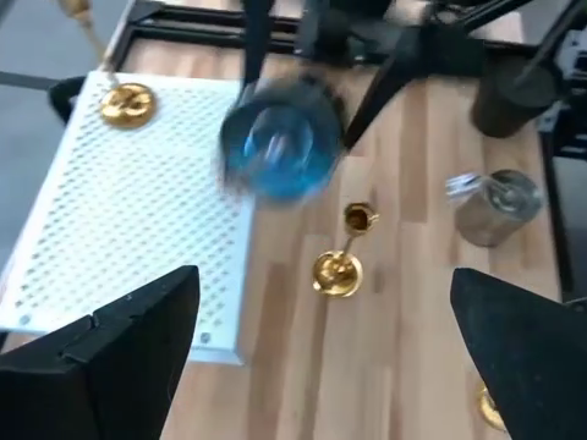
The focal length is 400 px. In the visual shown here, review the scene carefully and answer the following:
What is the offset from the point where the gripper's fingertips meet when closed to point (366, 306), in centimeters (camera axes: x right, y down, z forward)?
(8.9, 9.6, 42.4)

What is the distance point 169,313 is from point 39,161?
72.56 inches

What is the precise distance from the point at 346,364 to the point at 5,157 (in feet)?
5.699

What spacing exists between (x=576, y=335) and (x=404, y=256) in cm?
51.1

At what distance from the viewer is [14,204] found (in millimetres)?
1525

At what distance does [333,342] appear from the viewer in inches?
20.16

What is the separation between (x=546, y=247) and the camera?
575 mm

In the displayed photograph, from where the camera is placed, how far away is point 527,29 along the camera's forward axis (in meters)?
0.758

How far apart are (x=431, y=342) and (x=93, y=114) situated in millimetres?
509

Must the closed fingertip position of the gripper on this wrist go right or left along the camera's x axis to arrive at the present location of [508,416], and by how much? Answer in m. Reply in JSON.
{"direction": "right", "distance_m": 0.037}

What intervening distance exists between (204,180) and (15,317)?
222mm

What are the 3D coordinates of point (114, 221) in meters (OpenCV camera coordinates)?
(-0.186, 0.002, 0.410)

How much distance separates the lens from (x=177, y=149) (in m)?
0.449

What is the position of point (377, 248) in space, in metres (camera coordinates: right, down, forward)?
(0.120, 0.041, 0.570)

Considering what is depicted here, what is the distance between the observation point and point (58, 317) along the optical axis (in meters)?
0.366

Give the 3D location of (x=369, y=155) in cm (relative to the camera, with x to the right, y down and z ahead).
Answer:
(12.3, -10.3, 63.7)

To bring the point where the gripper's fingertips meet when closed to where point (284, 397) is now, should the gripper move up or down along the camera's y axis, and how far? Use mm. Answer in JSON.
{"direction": "down", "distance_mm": 198}

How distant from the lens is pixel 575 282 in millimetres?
554

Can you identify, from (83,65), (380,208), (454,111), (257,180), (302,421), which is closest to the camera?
(257,180)

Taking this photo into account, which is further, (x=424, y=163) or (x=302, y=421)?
(x=424, y=163)

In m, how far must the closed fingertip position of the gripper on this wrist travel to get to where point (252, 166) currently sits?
0.150

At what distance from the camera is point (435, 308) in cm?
53.4

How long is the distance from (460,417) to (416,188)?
319 millimetres

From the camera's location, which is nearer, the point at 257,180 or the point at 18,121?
the point at 257,180

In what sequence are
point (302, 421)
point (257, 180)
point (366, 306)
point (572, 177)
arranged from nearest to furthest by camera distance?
1. point (257, 180)
2. point (302, 421)
3. point (366, 306)
4. point (572, 177)

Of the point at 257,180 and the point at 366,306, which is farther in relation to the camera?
the point at 366,306

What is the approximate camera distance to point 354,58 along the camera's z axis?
2.349 ft
